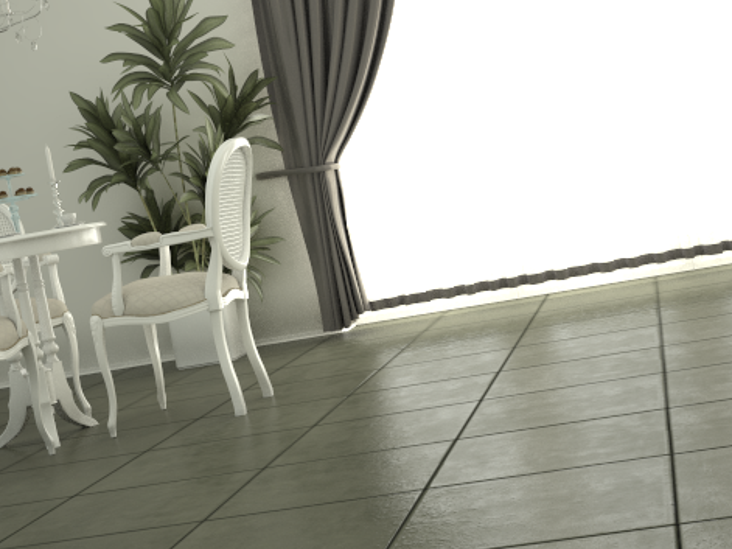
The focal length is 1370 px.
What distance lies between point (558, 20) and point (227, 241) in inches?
110

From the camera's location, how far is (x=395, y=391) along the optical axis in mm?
5195

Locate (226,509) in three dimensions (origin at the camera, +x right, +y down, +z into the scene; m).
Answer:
(-0.37, 0.62, 3.67)

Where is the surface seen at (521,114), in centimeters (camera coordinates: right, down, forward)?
(86, -88, 749)

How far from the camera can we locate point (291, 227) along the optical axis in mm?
7836

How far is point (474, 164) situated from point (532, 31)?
784 millimetres

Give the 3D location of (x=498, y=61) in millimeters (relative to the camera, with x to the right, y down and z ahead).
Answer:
(722, -1163, 7426)

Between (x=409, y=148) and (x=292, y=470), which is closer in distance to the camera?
(x=292, y=470)

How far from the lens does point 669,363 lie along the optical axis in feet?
15.3

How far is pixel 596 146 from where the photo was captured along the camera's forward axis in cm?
741

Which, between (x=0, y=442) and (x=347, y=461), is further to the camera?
(x=0, y=442)

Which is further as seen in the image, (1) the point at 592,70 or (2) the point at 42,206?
(2) the point at 42,206

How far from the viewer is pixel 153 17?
22.8 feet

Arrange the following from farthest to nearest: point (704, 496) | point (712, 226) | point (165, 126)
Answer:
point (165, 126), point (712, 226), point (704, 496)

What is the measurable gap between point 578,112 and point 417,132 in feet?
2.97

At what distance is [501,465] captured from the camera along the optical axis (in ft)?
11.7

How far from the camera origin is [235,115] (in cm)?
741

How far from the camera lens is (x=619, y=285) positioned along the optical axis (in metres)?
7.57

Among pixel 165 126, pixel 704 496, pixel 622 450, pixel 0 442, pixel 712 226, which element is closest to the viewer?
pixel 704 496

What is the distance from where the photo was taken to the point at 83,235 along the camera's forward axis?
17.8 feet

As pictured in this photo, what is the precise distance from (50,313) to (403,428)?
2.24m

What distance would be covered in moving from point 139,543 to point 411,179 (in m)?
4.40

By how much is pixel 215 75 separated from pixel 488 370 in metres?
3.27
